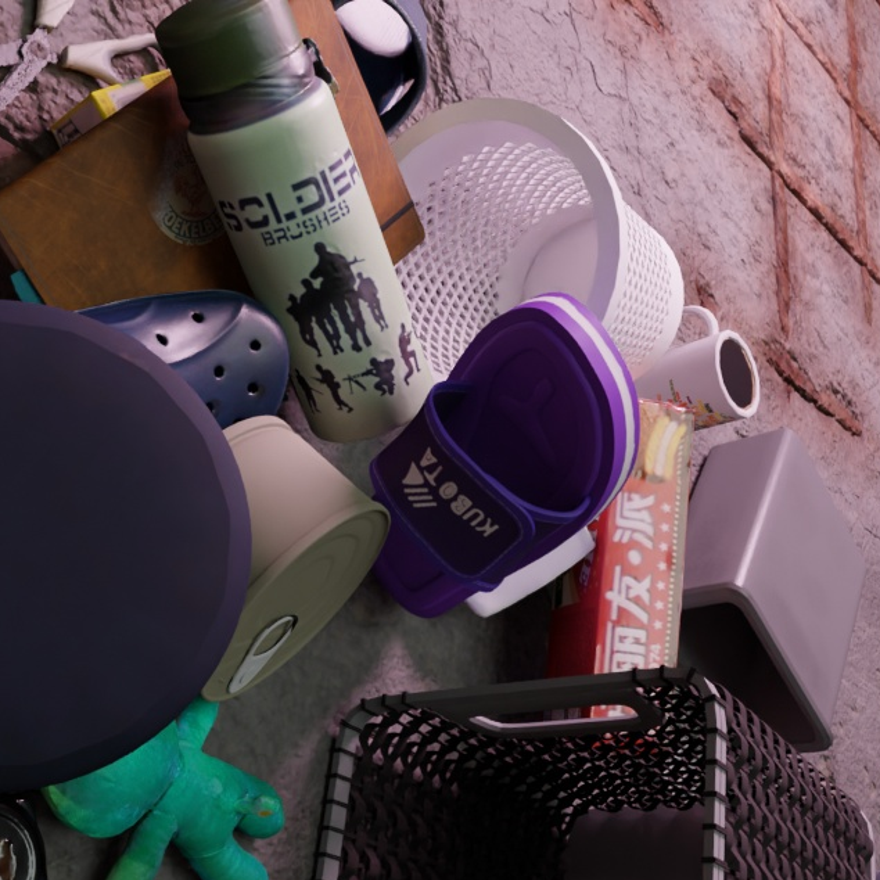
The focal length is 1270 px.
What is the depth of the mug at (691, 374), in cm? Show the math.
Endpoints: (666, 351), (756, 412)
Real size: about 9.3 cm
Size in pixels = sqrt((756 - 666)^2 + (412 - 351)^2) = 109 px
Distance = focal length * real size / size in pixels = 1270 * 9.3 / 109 = 108.4 cm
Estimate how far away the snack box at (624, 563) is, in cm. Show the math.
Endpoints: (644, 399), (628, 670)
Real size: about 18.7 cm
Size in pixels = sqrt((644 - 628)^2 + (670 - 399)^2) = 271 px
Distance = focal length * real size / size in pixels = 1270 * 18.7 / 271 = 87.6 cm
